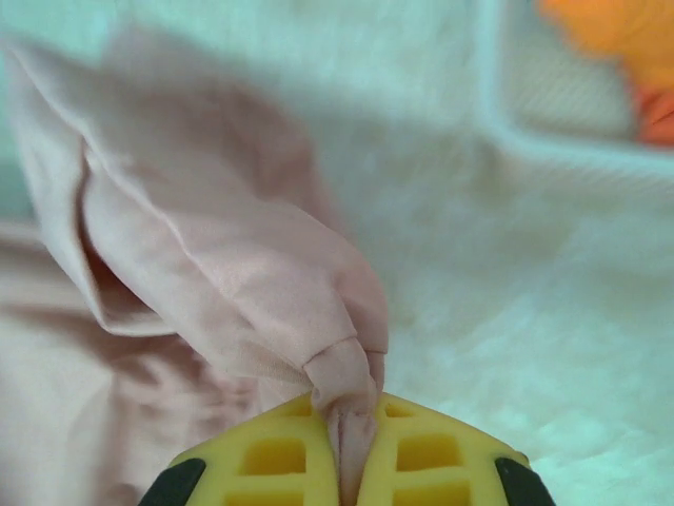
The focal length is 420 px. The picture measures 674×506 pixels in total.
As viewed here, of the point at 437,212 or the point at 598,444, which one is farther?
the point at 437,212

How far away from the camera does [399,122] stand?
371 mm

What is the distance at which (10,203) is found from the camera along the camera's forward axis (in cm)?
37.7

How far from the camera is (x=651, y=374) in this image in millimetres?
282

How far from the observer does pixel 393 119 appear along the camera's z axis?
14.66 inches

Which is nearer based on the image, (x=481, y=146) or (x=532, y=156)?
(x=532, y=156)

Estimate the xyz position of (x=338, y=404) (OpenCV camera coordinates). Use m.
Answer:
(0.000, 0.029, 0.081)

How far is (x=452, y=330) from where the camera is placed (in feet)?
1.002

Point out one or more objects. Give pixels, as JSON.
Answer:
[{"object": "dusty pink shorts", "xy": [211, 264]}]

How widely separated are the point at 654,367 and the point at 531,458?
10.8 cm

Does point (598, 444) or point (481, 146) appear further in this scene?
point (481, 146)

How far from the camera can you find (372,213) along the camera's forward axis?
0.343m

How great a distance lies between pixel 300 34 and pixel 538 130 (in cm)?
24.9

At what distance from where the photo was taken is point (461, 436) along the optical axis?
69 millimetres

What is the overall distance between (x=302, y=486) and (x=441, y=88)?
38.5 cm

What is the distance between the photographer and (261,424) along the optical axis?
75 millimetres

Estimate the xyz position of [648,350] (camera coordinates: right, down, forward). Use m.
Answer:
(0.218, 0.065, 0.288)

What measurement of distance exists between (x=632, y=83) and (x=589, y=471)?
301mm
